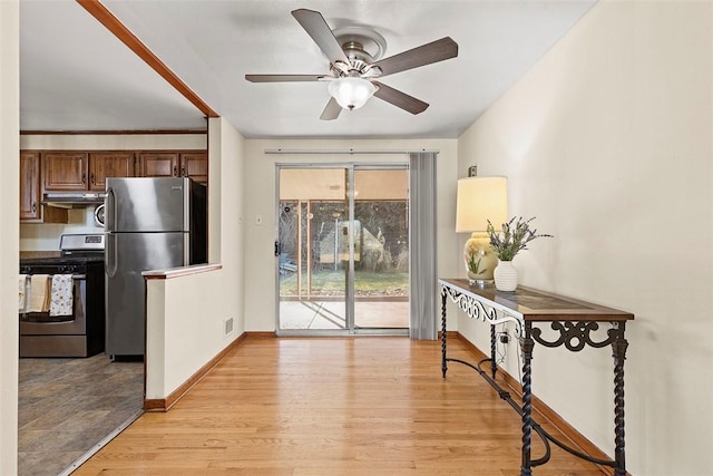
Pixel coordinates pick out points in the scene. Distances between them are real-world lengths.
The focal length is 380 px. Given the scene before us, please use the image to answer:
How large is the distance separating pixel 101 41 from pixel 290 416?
2.60 meters

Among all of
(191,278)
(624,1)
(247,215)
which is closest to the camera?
(624,1)

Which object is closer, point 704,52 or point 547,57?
point 704,52

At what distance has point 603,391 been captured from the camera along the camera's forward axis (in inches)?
74.6

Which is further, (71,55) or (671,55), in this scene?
(71,55)

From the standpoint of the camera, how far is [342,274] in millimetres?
4594

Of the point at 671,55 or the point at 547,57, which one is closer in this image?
the point at 671,55

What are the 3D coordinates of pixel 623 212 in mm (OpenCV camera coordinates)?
(1217, -117, 1745)

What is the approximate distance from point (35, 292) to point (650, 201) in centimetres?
470

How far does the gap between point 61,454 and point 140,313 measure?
63.9 inches

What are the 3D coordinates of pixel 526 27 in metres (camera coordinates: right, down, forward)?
(0.95, -1.18, 2.14)

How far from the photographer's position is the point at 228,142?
12.8 feet

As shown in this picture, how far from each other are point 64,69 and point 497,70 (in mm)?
3098

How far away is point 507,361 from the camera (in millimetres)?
3074

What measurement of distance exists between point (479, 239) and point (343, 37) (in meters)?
1.61

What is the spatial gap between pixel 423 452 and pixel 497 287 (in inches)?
41.6

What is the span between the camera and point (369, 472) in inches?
73.8

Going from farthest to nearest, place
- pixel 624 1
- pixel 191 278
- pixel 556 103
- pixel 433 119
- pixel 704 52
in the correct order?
pixel 433 119
pixel 191 278
pixel 556 103
pixel 624 1
pixel 704 52

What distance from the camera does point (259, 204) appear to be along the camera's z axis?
4516 mm

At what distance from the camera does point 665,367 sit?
153 centimetres

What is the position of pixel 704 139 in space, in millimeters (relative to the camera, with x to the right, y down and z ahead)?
(1228, -346, 1350)

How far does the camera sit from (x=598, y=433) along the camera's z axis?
1.93 meters

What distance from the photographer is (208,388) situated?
2.94 metres
